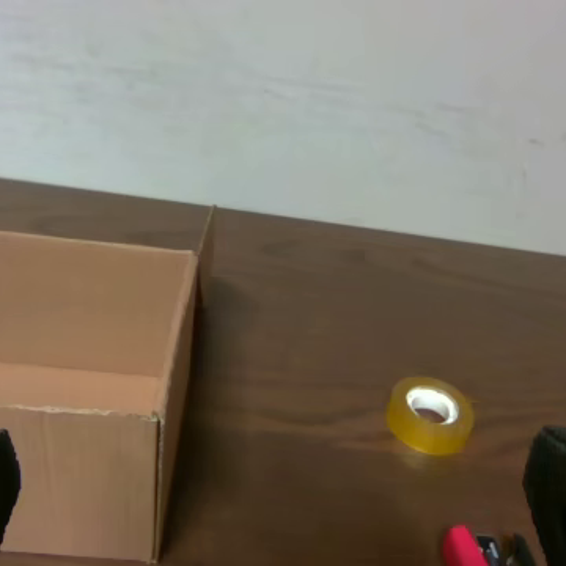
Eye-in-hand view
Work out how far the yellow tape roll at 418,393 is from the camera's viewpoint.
approx. 34.8 cm
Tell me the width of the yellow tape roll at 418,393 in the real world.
approx. 5.3 cm
